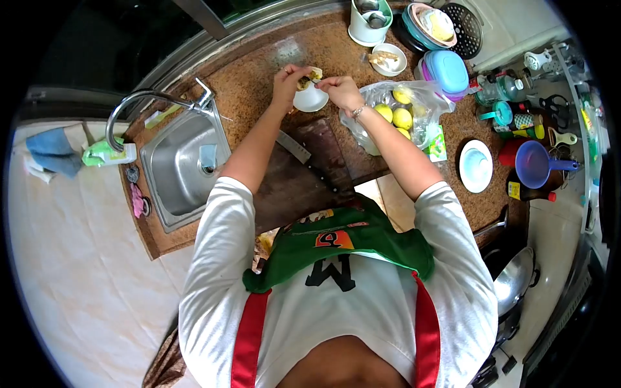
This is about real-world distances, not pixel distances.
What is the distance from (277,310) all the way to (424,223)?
255mm

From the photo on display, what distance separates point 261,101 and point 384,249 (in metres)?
0.527

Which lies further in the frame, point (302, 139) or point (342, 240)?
point (302, 139)

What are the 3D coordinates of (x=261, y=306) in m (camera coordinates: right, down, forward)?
(-0.052, 0.111, 0.174)

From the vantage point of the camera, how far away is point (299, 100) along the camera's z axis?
50.0 cm

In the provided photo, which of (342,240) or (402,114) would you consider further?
(402,114)

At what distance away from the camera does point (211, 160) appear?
30.78 inches

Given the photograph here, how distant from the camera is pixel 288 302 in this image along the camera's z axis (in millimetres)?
184

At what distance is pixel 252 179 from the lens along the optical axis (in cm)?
35.0

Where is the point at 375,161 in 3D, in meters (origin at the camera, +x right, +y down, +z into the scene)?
(0.185, -0.104, 0.556)

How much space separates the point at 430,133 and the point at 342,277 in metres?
0.425

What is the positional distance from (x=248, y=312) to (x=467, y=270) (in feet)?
0.845

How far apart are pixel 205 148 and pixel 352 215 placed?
722 millimetres

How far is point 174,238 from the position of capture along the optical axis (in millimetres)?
655

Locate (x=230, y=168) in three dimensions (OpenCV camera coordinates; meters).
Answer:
(-0.149, -0.053, 0.335)

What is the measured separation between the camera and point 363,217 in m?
0.383

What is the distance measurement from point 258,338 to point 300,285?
8.1 cm

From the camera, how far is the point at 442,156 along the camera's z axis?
0.485m

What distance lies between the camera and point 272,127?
375mm

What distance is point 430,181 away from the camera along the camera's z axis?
30.3cm
